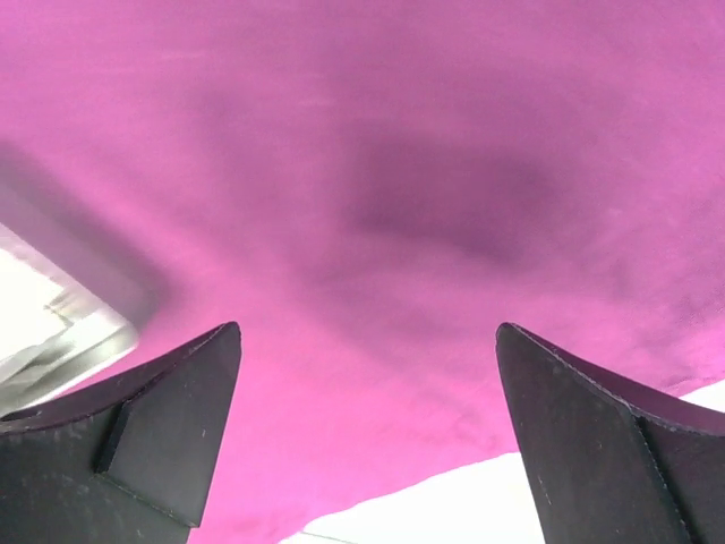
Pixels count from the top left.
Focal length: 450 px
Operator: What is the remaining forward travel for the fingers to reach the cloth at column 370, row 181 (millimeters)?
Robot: 35 millimeters
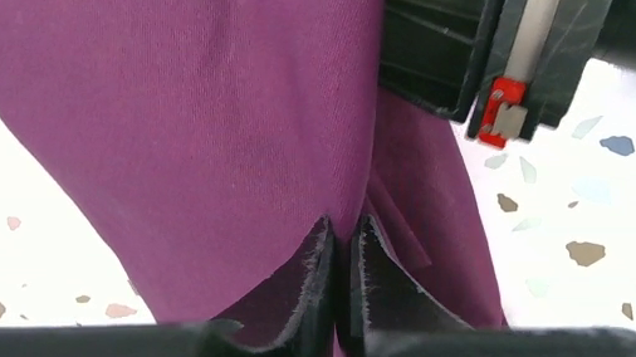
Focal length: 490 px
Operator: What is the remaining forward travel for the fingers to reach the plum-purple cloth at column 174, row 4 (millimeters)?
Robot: 65 millimeters
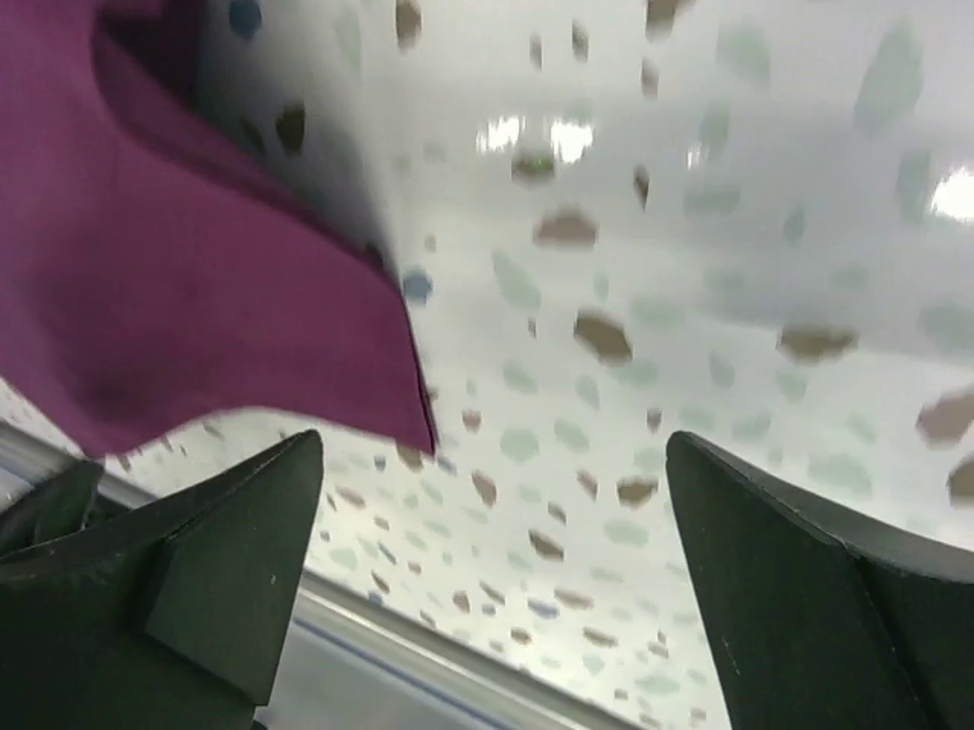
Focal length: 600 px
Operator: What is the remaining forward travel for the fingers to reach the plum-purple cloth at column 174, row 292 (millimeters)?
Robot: 93 millimeters
